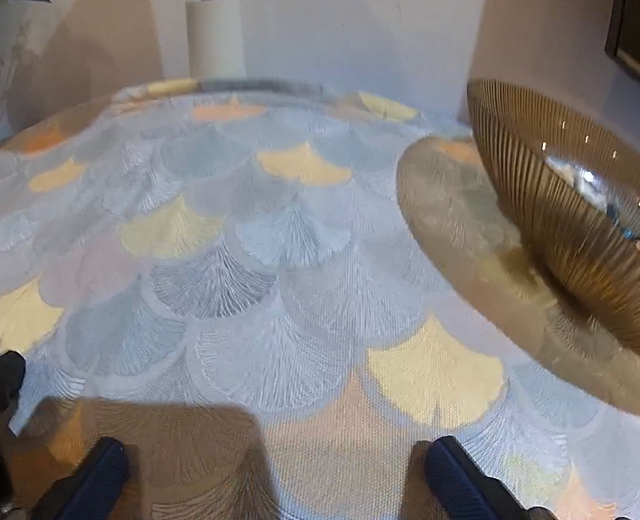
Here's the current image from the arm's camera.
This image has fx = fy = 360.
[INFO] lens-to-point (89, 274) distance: 6 inches
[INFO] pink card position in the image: not in view
